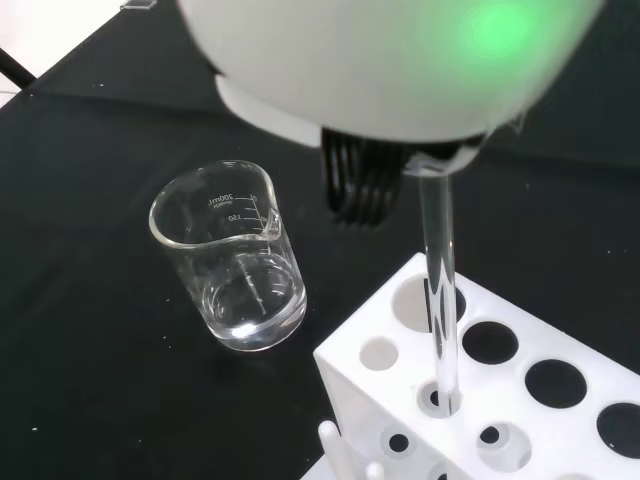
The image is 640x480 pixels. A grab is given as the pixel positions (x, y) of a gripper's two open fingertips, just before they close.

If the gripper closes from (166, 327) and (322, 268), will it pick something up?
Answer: No

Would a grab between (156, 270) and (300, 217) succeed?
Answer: Yes

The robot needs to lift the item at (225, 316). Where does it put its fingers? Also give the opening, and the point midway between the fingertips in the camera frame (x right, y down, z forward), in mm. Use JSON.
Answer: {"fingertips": [[151, 269], [299, 206]], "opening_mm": 90, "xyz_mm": [-54, -2, 344]}

